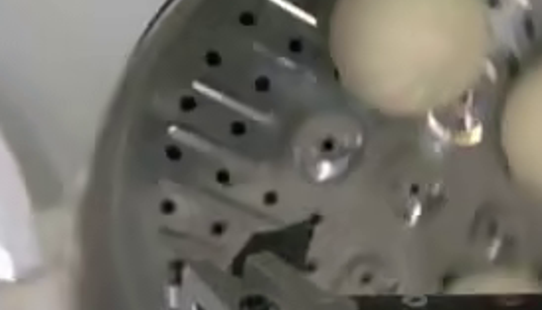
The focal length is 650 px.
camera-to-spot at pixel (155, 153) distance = 306 mm
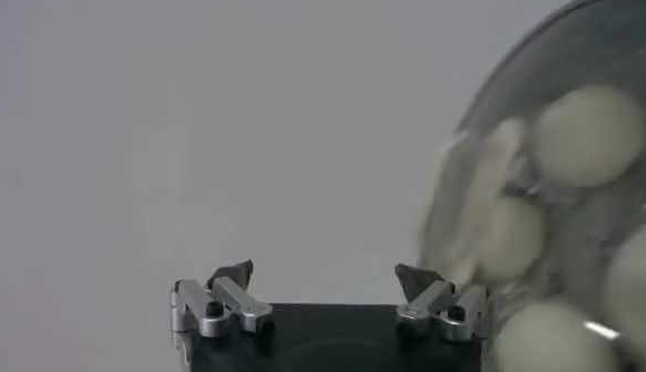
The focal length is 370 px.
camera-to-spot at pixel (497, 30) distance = 549 mm
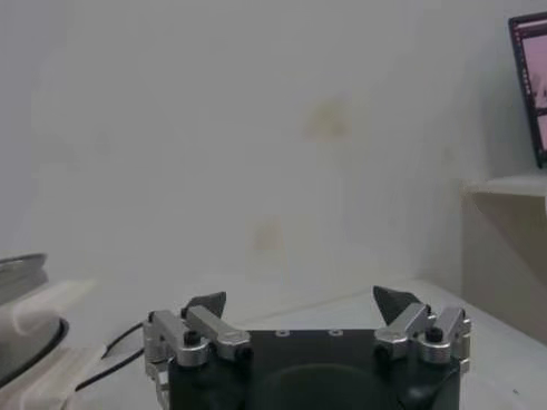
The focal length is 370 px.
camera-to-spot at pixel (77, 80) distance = 595 mm
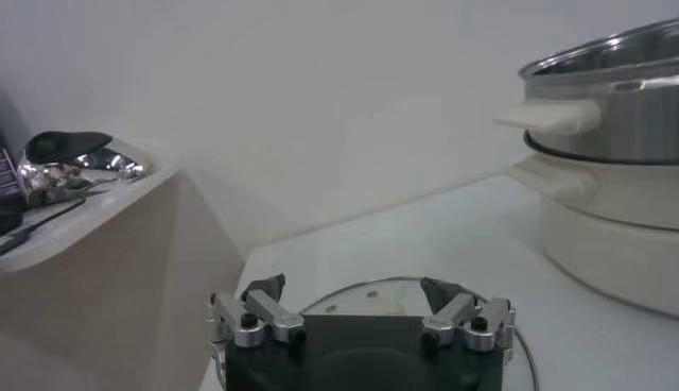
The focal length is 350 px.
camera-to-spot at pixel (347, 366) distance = 131 mm
